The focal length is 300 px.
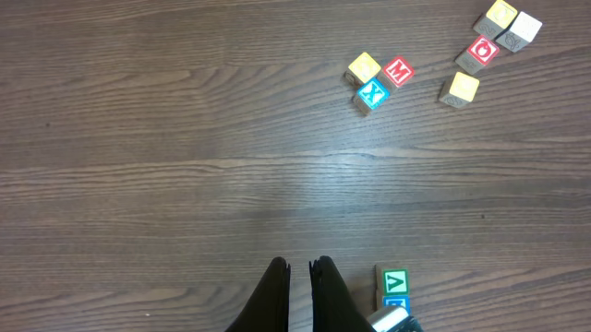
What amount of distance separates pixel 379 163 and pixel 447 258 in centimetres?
14.6

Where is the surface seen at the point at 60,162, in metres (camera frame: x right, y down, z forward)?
(-0.312, -0.005, 0.392)

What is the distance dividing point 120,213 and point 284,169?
8.66 inches

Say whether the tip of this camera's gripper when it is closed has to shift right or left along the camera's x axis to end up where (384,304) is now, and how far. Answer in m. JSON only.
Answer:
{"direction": "right", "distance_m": 0.101}

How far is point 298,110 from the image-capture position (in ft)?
1.295

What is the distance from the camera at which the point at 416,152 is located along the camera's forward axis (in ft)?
1.271

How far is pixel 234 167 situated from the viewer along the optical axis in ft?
1.275

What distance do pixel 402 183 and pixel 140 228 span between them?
34.0 cm

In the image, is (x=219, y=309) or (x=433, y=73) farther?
(x=433, y=73)

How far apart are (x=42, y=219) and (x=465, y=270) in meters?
0.545

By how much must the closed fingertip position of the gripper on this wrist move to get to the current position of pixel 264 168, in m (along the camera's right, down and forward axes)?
(-0.041, -0.032, 0.293)

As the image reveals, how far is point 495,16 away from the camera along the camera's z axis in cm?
37.1

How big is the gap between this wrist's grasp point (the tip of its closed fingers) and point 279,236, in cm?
29.1

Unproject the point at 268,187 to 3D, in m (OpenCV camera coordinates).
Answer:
(-0.037, 0.027, 0.386)

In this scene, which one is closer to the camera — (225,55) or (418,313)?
(418,313)

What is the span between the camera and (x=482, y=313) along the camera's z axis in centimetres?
36.9

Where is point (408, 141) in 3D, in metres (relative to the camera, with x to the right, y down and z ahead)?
(0.145, -0.033, 0.389)

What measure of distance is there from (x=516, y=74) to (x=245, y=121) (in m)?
0.366

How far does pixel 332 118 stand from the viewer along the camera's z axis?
15.48 inches

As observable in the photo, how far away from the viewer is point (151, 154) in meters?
0.391

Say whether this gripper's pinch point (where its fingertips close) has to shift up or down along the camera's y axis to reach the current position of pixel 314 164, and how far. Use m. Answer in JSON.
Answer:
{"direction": "up", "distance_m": 0.037}

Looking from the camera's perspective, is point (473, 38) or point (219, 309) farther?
point (473, 38)

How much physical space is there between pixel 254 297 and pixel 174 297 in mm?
365

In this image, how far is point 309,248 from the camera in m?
0.378

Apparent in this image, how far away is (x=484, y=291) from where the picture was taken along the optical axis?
14.60 inches
